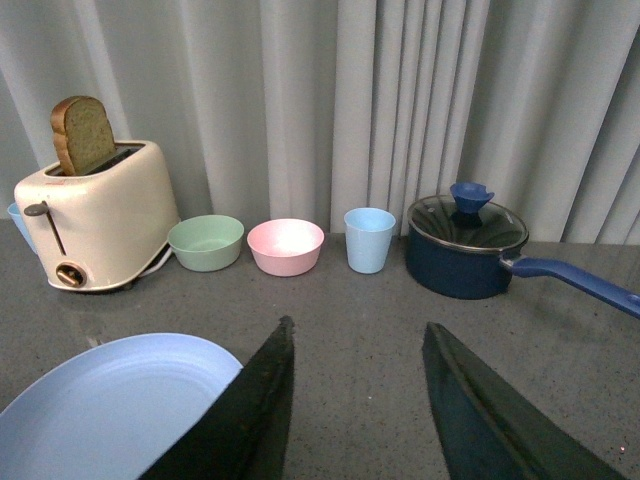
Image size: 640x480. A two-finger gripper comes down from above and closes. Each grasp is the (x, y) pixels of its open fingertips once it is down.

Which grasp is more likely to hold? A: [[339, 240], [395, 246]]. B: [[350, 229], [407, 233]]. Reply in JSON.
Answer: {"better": "A", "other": "misses"}

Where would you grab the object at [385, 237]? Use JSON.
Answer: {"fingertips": [[341, 245], [396, 246]]}

